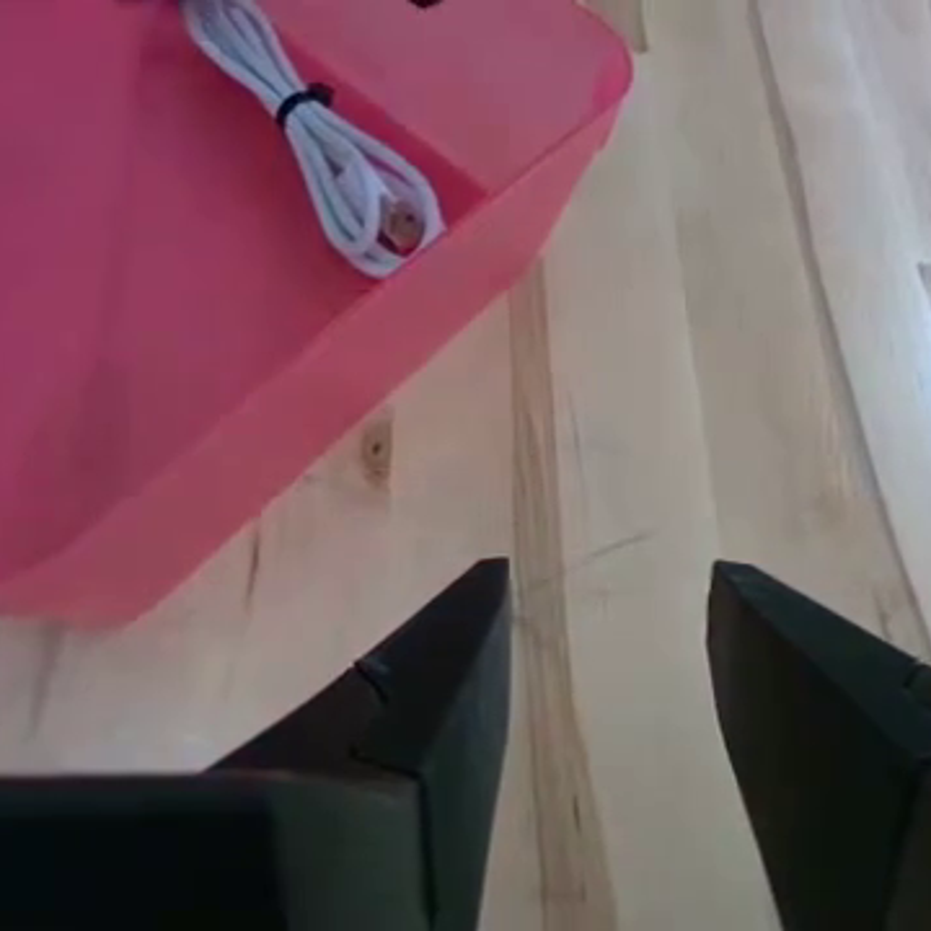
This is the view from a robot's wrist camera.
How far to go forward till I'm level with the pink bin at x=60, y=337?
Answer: The pink bin is 11.5 centimetres ahead.
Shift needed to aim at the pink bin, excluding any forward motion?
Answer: The move is 13.3 centimetres to the left and 1.1 centimetres up.
